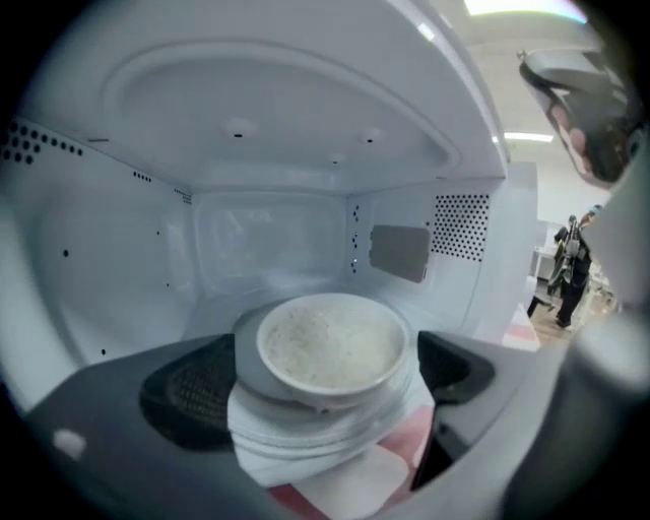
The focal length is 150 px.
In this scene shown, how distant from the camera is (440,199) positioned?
0.446ft

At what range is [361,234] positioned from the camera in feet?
0.921

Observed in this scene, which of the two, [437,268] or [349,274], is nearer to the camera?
[437,268]

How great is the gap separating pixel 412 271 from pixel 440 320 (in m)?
0.069

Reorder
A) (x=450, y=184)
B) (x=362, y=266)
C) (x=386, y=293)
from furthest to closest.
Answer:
(x=362, y=266) → (x=386, y=293) → (x=450, y=184)

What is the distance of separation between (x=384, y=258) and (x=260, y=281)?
0.214 m

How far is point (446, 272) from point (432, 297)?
36mm

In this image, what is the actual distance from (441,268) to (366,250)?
140mm

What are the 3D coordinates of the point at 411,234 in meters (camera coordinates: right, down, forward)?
(0.108, -0.033, 0.180)

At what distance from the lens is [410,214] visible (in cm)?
17.7

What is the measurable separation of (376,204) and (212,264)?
283 mm

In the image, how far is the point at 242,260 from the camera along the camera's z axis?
0.237 m

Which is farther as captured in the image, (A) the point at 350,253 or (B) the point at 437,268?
(A) the point at 350,253

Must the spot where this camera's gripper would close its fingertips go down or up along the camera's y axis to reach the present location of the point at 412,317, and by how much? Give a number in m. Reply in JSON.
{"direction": "down", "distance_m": 0.026}

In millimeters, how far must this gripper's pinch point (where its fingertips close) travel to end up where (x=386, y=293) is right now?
151

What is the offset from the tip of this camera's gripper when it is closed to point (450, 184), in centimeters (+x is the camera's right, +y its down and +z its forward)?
(11.8, -13.0, 1.2)

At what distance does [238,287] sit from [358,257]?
0.749ft

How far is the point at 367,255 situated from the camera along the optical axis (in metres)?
0.270

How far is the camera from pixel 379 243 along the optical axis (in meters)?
0.239

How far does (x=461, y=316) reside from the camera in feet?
0.409

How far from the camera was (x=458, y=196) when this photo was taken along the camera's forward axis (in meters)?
0.119

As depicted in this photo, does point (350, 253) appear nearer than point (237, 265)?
No

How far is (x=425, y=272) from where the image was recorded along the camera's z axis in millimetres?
167

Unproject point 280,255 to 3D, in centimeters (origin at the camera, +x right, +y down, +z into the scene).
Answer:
(-8.2, -0.8, 26.9)

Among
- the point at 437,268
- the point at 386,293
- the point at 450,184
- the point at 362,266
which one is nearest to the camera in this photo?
the point at 450,184

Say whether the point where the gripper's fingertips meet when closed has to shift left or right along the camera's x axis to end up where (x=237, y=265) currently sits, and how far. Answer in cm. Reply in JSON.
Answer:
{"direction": "left", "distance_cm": 15.7}

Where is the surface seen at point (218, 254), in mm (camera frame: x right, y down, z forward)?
(-174, -9, 218)
